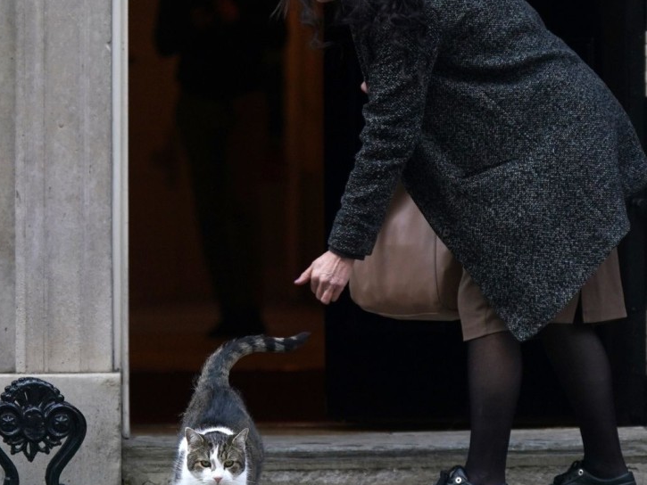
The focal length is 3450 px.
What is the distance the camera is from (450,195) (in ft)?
31.9

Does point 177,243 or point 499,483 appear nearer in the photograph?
point 499,483

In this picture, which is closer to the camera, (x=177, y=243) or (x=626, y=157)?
(x=626, y=157)

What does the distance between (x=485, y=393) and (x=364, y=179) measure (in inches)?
31.7

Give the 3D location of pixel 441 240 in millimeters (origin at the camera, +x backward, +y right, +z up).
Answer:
(-9904, 338, 6)

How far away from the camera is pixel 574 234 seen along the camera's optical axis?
381 inches

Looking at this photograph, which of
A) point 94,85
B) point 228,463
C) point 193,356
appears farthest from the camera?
point 193,356

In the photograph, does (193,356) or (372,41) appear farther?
(193,356)

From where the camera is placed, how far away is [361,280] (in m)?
10.1

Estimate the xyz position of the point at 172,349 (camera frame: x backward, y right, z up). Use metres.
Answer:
(-19.46, -0.85, -0.60)

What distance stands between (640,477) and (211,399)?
75.7 inches

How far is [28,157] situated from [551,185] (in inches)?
74.9

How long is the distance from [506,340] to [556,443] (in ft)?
5.04

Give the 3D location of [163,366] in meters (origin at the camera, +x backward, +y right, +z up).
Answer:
(-18.07, -0.84, -0.65)

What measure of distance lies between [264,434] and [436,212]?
2638mm

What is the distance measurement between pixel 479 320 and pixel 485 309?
0.04 meters

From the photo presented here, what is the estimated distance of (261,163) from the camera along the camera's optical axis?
70.1 feet

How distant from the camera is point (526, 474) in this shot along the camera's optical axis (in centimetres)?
1112

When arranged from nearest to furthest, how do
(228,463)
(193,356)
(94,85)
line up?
(228,463), (94,85), (193,356)

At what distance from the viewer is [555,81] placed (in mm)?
9690

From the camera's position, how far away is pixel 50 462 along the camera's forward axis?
10.4m

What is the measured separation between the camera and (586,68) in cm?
989

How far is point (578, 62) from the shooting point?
990 cm
